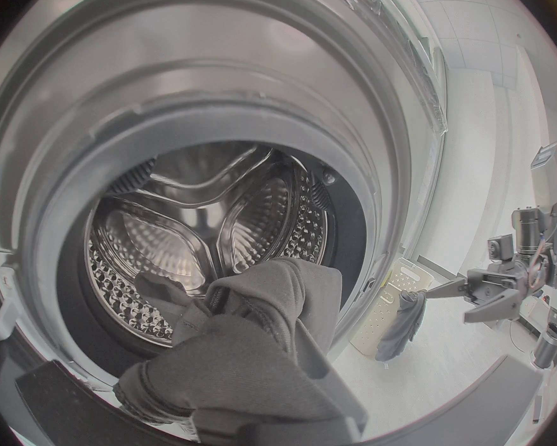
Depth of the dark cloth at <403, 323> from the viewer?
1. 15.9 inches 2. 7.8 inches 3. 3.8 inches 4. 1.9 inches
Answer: 1
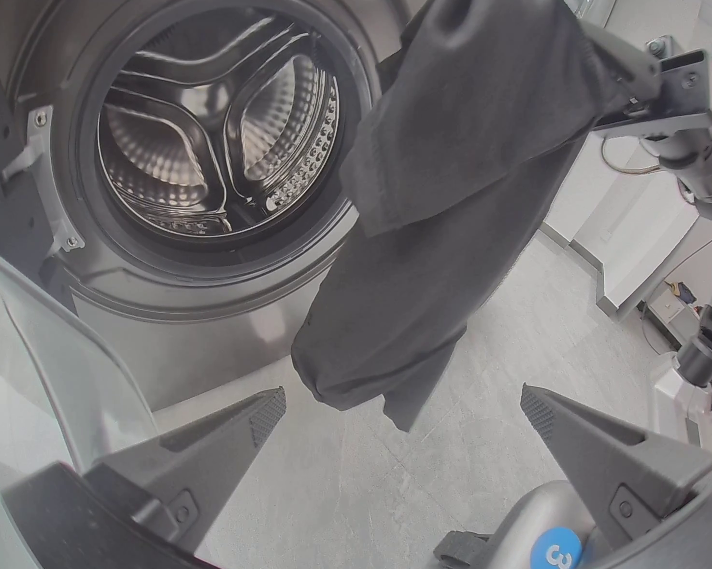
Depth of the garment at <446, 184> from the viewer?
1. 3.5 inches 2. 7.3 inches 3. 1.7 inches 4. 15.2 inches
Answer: 1
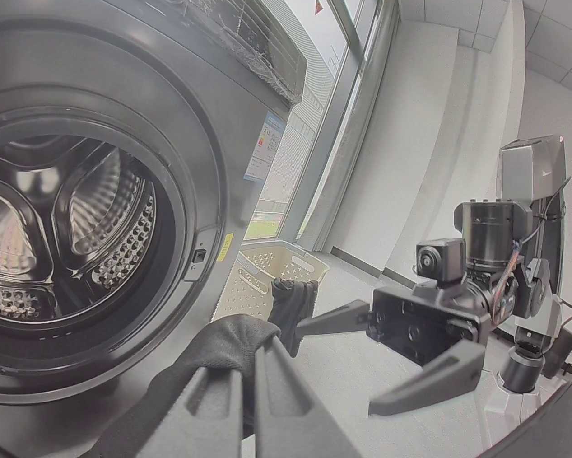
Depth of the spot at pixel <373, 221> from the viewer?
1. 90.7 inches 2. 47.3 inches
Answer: 1
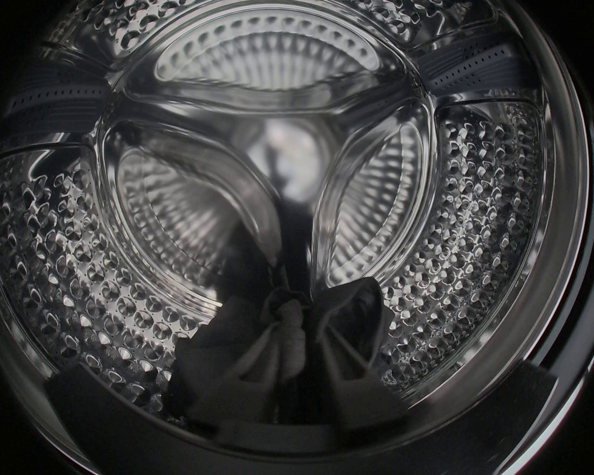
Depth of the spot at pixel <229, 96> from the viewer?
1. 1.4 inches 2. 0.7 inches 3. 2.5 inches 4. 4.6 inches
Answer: 4
